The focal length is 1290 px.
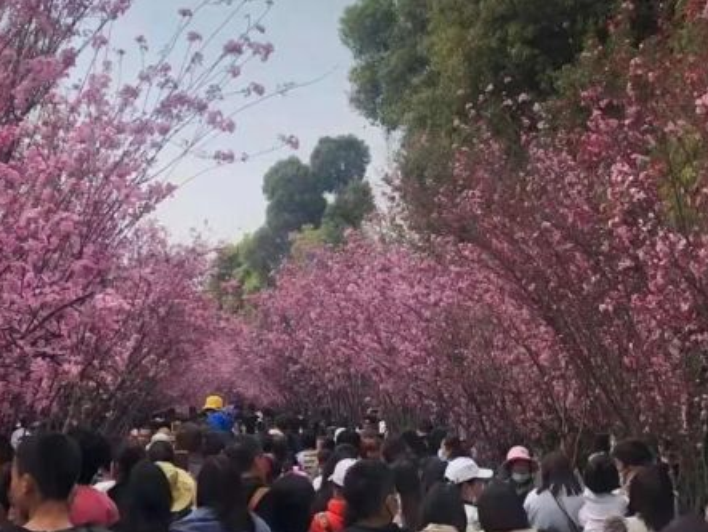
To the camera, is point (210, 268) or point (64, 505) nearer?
point (64, 505)

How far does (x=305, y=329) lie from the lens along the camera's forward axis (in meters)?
37.0

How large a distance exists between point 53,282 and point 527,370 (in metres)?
10.2

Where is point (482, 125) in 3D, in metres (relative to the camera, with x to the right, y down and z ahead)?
(1.98, -2.15, 19.85)

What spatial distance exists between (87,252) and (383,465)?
3.77 metres

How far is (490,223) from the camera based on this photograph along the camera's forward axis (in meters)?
14.0

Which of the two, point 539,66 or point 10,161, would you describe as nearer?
point 10,161

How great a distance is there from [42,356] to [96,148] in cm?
227

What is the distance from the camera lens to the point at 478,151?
16.6 metres

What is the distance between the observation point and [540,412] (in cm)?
1704

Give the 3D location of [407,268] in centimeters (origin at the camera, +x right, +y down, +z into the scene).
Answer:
(98, 4, 2372)

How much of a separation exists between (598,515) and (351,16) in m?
38.7

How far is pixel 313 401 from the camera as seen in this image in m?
42.5

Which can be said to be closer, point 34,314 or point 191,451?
point 34,314

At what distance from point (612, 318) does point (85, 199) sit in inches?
223

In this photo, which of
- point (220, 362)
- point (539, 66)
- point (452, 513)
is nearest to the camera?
point (452, 513)

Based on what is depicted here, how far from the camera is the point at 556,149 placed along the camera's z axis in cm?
1545

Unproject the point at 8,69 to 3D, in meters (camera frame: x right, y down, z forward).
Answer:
(-2.17, -1.23, 7.99)

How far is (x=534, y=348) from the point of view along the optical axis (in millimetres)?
15871

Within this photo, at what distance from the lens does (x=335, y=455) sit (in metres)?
9.00

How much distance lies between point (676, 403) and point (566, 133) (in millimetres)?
3944

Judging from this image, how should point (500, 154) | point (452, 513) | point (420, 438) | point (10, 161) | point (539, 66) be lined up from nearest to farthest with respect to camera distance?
point (452, 513)
point (10, 161)
point (420, 438)
point (500, 154)
point (539, 66)

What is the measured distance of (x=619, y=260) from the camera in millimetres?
12120
